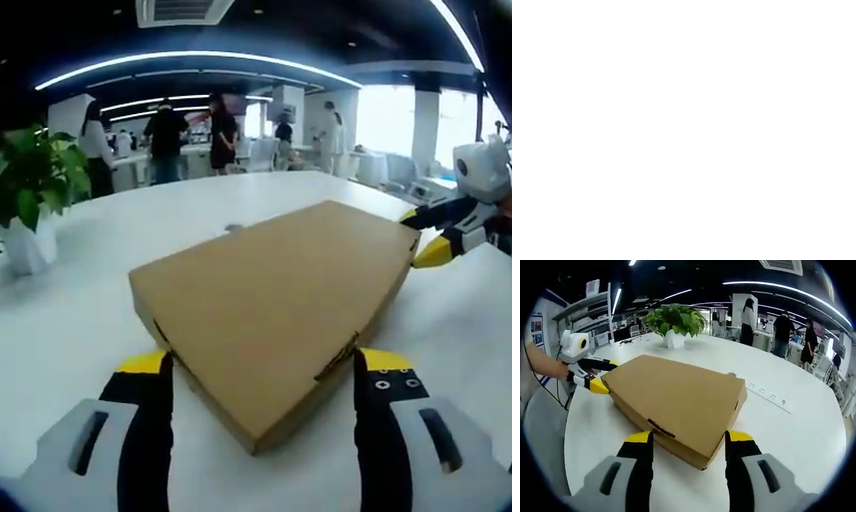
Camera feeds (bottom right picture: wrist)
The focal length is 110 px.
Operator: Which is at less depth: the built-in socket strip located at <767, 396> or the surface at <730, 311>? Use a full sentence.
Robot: Looking at the built-in socket strip located at <767, 396> and the surface at <730, 311>, what sits nearer the lens is the built-in socket strip located at <767, 396>.
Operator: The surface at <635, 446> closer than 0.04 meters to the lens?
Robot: No
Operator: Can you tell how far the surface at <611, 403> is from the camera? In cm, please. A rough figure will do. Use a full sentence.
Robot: In camera coordinates, the surface at <611, 403> has a depth of 27 centimeters.
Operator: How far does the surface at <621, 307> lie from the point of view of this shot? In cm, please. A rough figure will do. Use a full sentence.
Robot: Looking through the camera, the surface at <621, 307> is about 444 centimeters away.
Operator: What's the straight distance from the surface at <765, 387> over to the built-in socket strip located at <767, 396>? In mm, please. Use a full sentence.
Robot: In the real scene, the surface at <765, 387> and the built-in socket strip located at <767, 396> are separated by 51 millimeters, point to point.
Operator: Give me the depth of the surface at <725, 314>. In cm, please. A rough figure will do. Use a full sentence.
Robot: Relative to the camera, the surface at <725, 314> sits at a depth of 464 centimeters.
